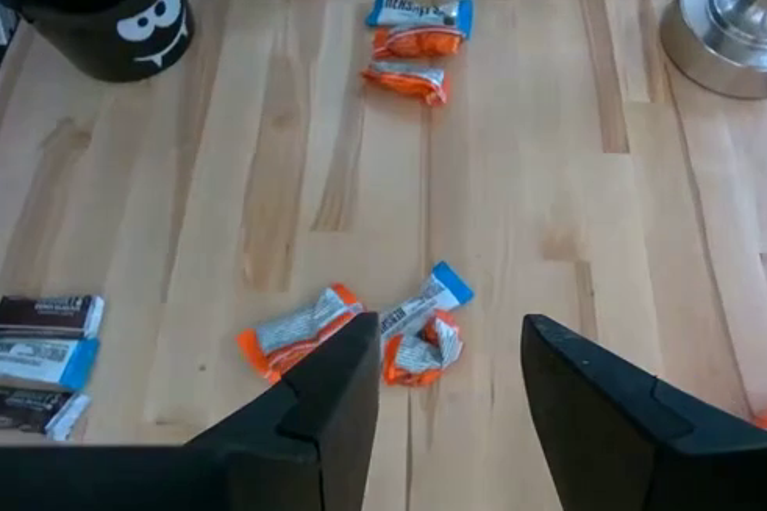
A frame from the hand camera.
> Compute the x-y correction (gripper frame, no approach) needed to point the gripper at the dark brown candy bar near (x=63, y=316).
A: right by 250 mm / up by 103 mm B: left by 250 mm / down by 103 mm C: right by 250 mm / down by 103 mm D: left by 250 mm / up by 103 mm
B
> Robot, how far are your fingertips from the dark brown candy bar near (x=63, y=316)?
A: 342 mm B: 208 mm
A
